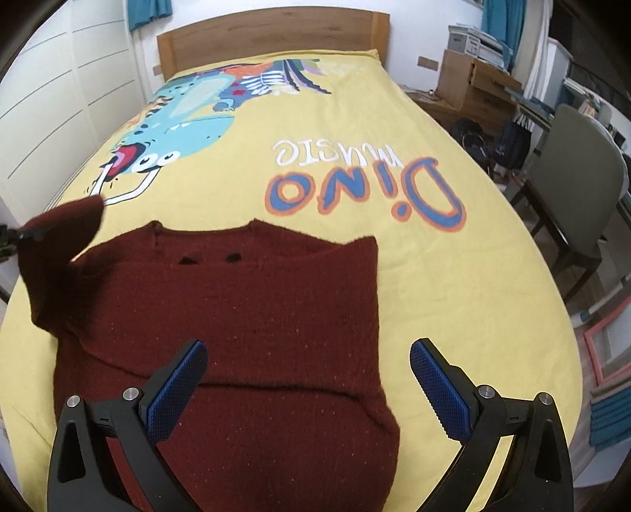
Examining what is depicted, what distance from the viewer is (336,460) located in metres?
0.178

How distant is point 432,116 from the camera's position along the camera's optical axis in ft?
3.852

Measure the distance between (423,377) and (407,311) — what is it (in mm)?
189

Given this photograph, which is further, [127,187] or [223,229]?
[127,187]

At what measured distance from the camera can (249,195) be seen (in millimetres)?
382

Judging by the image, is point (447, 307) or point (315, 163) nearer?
point (447, 307)

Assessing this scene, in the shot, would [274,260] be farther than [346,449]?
Yes

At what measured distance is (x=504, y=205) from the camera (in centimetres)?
40.8

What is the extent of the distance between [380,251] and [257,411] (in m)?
0.244

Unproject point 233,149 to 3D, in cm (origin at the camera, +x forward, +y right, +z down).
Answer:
(48.4, -17.5, -27.3)

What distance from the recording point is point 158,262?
300mm

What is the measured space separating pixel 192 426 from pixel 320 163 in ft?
1.515

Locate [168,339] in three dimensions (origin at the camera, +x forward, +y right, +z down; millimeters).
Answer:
(245, -169, 83)

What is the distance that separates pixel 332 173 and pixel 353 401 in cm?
36.1

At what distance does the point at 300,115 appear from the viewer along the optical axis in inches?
23.78

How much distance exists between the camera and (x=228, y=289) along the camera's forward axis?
0.277m

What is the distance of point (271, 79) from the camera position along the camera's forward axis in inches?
34.78

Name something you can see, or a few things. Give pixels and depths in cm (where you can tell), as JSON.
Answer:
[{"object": "grey chair", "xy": [580, 181]}, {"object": "wooden headboard", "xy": [272, 35]}, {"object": "lifted sleeve", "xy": [59, 252]}, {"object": "wooden cabinet", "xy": [473, 86]}, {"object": "yellow bedspread", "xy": [453, 275], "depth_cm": 29.4}, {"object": "dark red knitted sweater", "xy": [245, 315], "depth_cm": 26.1}]
